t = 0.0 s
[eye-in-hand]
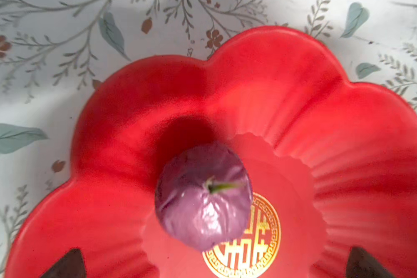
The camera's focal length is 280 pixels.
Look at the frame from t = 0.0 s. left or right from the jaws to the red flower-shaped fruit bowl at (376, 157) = right
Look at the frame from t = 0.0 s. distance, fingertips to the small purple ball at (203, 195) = 48 mm
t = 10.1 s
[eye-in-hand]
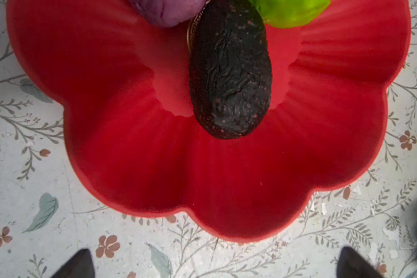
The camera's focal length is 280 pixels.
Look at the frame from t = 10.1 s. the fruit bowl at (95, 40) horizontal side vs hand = left
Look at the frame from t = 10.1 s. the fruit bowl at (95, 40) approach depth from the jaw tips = 120 mm
